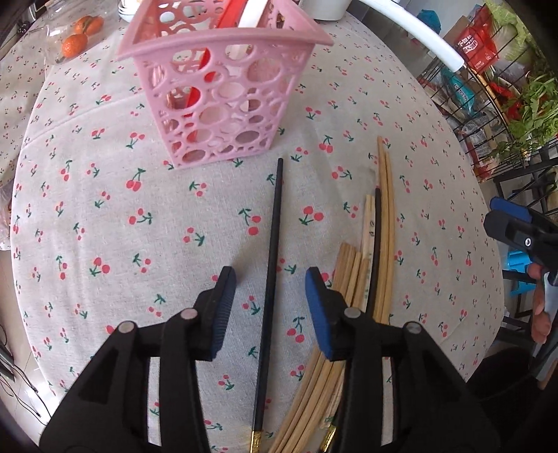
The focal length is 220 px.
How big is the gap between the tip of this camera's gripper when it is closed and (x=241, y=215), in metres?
0.041

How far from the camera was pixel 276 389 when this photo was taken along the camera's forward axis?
0.109 m

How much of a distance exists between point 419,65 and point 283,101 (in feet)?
6.431

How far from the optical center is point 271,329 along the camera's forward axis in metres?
0.119

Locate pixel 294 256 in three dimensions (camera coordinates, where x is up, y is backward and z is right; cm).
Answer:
(-2.4, -13.5, 1.6)

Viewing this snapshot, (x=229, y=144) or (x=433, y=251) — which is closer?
(x=229, y=144)

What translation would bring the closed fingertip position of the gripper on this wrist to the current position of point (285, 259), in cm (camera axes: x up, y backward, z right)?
(0.9, -0.3, 1.0)

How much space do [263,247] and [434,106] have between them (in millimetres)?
357

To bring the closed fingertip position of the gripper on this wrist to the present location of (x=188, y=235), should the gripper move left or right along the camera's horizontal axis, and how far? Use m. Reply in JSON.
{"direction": "left", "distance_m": 0.050}

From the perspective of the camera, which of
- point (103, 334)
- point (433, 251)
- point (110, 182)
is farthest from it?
point (433, 251)

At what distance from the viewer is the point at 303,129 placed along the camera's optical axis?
0.164m

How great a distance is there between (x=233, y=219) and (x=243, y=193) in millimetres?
19

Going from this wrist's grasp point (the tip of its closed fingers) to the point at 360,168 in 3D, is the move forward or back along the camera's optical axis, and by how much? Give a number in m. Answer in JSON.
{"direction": "forward", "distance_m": 0.035}

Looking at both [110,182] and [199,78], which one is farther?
[110,182]

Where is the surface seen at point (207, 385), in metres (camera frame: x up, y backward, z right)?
(-0.106, -0.102, -0.039)

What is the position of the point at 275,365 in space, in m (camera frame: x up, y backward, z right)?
(-0.093, -0.114, 0.004)

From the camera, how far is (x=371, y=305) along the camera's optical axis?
0.434 ft

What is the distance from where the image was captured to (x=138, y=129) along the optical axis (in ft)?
0.442

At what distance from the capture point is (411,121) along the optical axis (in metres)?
0.206

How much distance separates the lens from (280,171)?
14.7 cm

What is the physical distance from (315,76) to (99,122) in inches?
8.46

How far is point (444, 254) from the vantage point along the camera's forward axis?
16.2cm

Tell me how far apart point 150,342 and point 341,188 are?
154mm

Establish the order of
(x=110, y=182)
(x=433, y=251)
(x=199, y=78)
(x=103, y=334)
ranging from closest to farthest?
(x=199, y=78) < (x=103, y=334) < (x=110, y=182) < (x=433, y=251)

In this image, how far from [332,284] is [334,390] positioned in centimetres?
8.2

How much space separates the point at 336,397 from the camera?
0.109m

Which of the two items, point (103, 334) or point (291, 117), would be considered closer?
point (103, 334)
